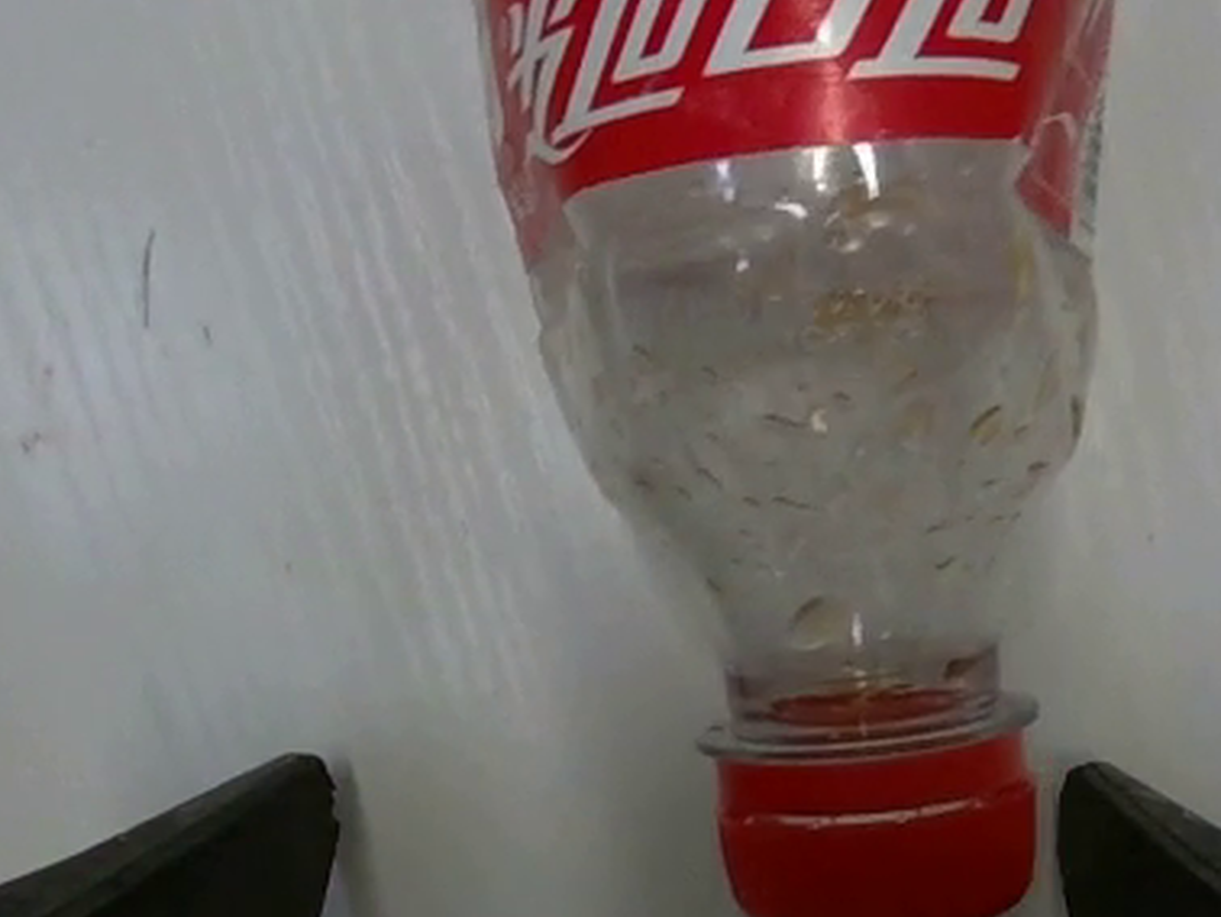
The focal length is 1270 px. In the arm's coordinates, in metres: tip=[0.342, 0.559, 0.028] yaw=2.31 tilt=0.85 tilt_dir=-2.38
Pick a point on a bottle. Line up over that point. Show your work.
Bottle: pixel (793, 101)
Where the gripper would land: (690, 787)
Gap right in the image ≈ 0.012 m
Gap up in the image ≈ 0.057 m
Image right, in the arm's axes = (cos(yaw), sin(yaw)) = (cos(2.31), sin(2.31)) = (-0.674, 0.739)
Image up, in the arm's axes = (-sin(yaw), cos(yaw)) = (-0.739, -0.674)
Move = gap right · image right + gap up · image up = 0.012 · (-0.674, 0.739) + 0.057 · (-0.739, -0.674) = (-0.050, -0.030) m
Goal = tip + move = (0.342, 0.559) + (-0.050, -0.030) = (0.292, 0.529) m
Length of the move = √((-0.050)² + (-0.030)²) = 0.058 m
Lined up to begin with (within 0.02 m)? 0.058 ≥ 0.02, so no
